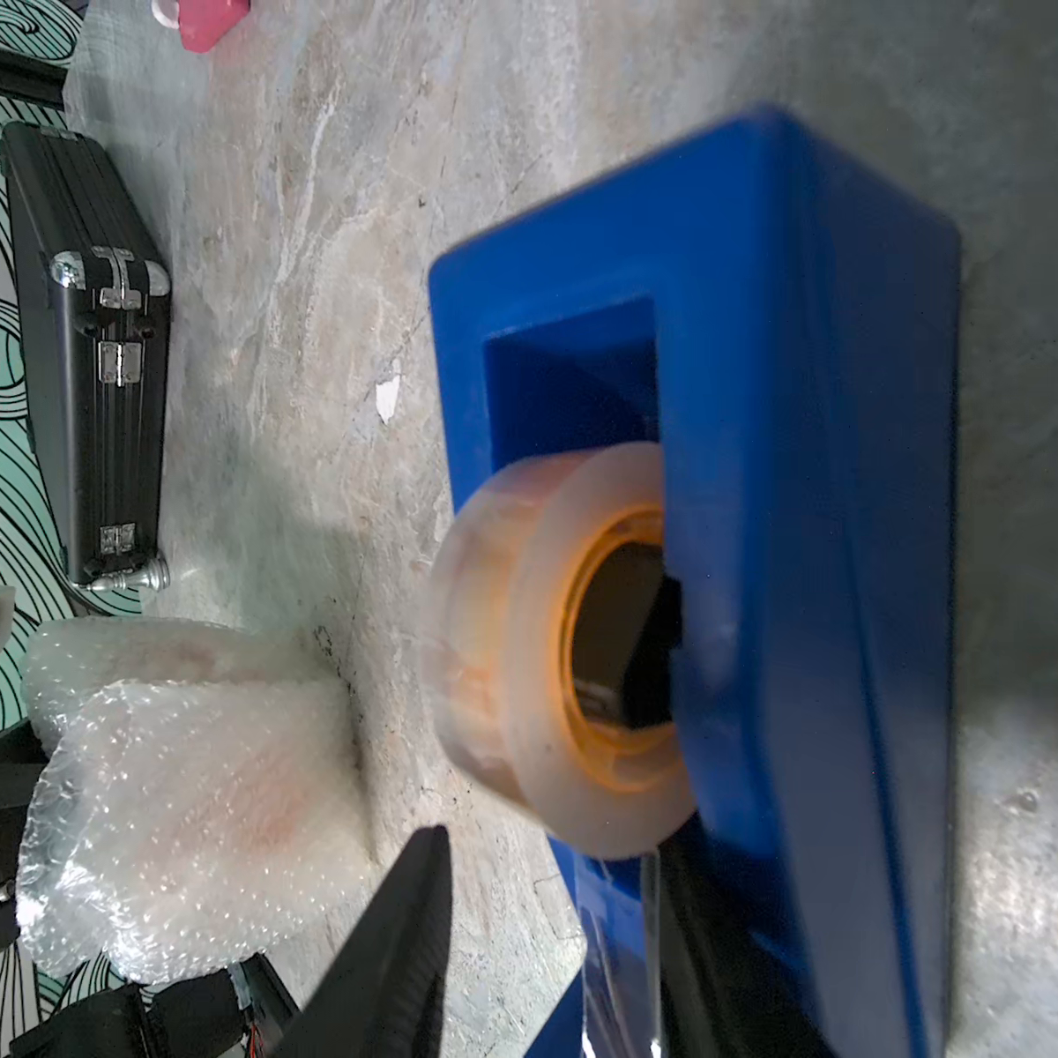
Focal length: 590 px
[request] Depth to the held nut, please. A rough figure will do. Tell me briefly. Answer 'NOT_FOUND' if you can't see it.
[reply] NOT_FOUND
[request] Estimate how far from the lens the roll is. A rough figure will do. Tell me briefly. Answer 'NOT_FOUND' if you can't see it.
[reply] The camera is 66 millimetres from the roll.
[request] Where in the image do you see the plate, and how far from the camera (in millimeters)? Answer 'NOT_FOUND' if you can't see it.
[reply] NOT_FOUND
